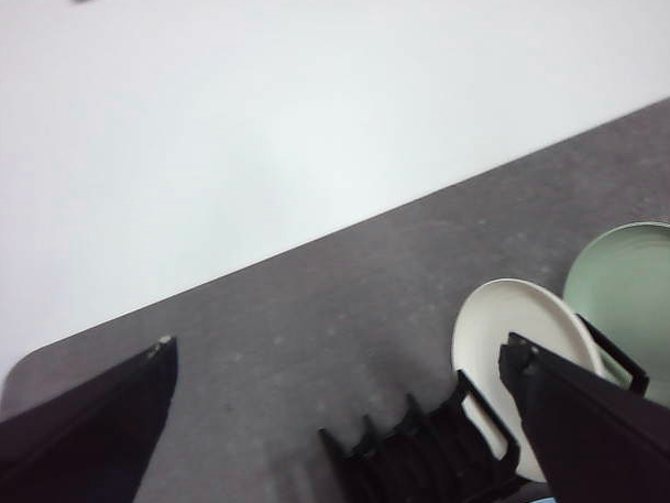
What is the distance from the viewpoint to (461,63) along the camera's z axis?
861 mm

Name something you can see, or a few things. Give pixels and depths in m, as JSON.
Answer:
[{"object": "sage-green plate", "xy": [637, 306], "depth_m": 0.571}, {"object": "rack", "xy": [432, 458], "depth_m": 0.552}, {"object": "cream-white plate", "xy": [496, 328], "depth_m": 0.562}]

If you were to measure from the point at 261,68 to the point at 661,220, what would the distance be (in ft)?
2.184

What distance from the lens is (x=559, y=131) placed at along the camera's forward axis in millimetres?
1012

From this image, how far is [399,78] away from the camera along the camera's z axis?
2.745 ft

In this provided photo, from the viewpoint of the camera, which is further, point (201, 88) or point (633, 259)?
point (201, 88)

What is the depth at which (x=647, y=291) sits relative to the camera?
1.844 feet

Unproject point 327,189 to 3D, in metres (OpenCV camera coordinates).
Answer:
(-0.014, -0.111, 0.900)

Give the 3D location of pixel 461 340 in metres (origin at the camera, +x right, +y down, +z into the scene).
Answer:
(0.150, 0.106, 0.591)

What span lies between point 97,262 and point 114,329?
12.2 centimetres

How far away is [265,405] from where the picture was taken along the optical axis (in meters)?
0.679

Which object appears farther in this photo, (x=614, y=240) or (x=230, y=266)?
(x=230, y=266)

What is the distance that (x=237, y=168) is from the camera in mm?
824

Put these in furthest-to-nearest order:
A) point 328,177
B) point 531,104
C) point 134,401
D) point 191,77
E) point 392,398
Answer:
point 531,104 > point 328,177 > point 191,77 > point 392,398 > point 134,401

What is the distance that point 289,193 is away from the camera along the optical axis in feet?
2.884

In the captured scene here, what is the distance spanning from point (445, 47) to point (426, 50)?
1.39 inches

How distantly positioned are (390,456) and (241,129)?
0.525 metres

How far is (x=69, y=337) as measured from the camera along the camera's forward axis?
87.3 centimetres
